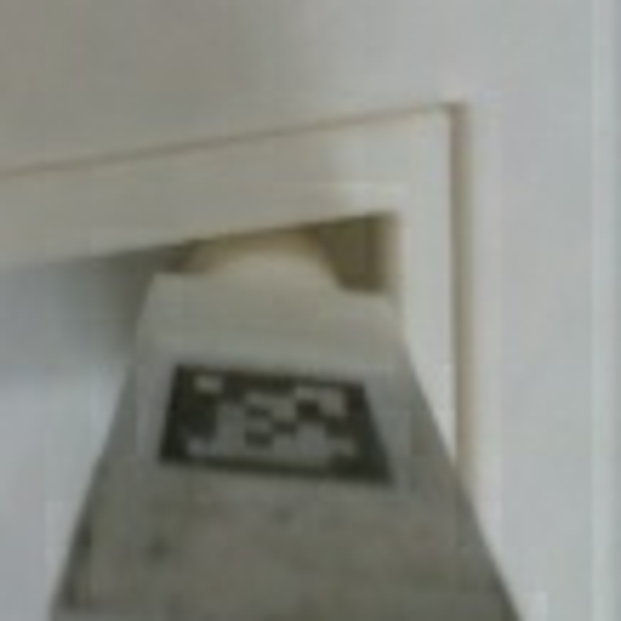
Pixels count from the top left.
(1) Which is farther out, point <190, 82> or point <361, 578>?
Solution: Point <190, 82>.
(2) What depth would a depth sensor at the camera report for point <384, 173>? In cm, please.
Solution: Around 11.7 centimeters.
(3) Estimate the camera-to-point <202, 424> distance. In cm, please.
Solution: Around 7.5 centimeters.
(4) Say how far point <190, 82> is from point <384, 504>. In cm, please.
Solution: Around 5.2 centimeters.
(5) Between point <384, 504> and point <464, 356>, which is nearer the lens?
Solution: Point <384, 504>.
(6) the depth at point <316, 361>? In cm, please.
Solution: Around 9.5 centimeters.
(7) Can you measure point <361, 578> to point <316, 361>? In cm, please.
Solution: Around 3.1 centimeters.
